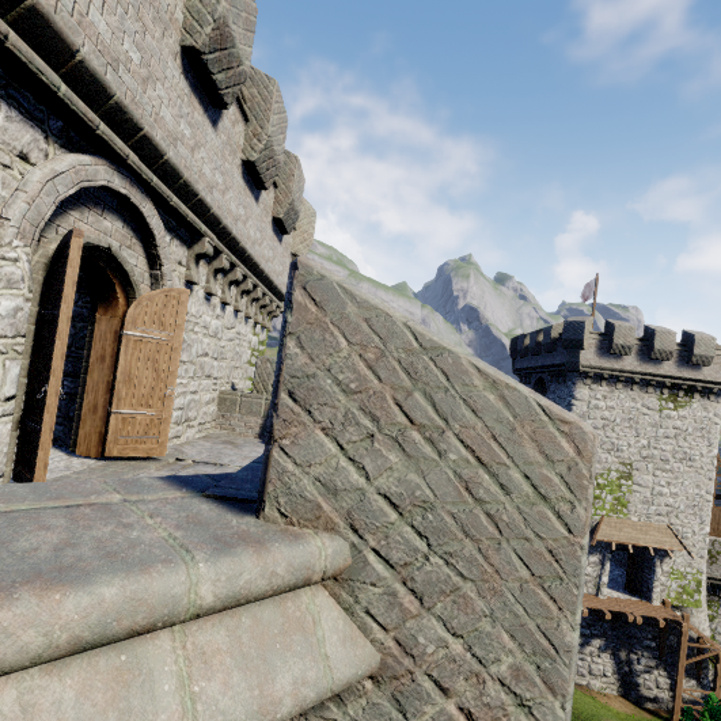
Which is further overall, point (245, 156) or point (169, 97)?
point (245, 156)

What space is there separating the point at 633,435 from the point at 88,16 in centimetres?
3165

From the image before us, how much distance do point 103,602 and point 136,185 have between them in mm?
6182

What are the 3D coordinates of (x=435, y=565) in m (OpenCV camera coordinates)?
(0.27, 0.75, 1.55)

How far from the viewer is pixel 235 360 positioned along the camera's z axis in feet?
38.5

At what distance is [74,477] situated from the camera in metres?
5.34

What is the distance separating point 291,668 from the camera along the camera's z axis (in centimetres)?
131

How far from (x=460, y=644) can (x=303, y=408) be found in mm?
1026

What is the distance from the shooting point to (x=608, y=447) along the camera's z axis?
27359mm

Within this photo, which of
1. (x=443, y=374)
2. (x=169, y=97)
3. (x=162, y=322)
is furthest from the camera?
(x=162, y=322)

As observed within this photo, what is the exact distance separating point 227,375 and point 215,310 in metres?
2.08

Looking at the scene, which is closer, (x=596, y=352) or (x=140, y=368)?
(x=140, y=368)

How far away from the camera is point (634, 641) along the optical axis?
87.2 feet

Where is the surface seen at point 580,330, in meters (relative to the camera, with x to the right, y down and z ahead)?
(13.76, -1.82, 27.01)

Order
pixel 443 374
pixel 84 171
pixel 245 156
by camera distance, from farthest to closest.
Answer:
pixel 245 156 > pixel 84 171 > pixel 443 374

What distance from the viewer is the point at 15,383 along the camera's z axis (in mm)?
4123

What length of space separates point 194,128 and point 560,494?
24.6 feet

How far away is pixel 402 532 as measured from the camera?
1560mm

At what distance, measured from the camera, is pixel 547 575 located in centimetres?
155

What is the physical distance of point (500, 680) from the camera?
1.52m

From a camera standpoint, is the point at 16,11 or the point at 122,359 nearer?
the point at 16,11

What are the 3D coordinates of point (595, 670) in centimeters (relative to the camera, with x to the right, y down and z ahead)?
(1471, 1942, 2635)

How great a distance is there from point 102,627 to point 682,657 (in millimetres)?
34945
